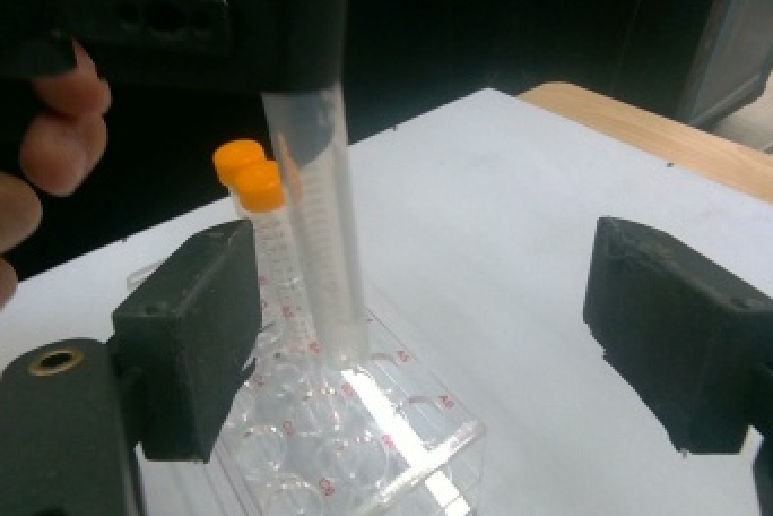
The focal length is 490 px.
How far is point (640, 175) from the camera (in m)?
0.375
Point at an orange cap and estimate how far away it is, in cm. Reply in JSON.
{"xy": [256, 184], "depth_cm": 18.5}
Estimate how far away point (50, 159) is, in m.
0.105
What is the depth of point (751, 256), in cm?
30.3
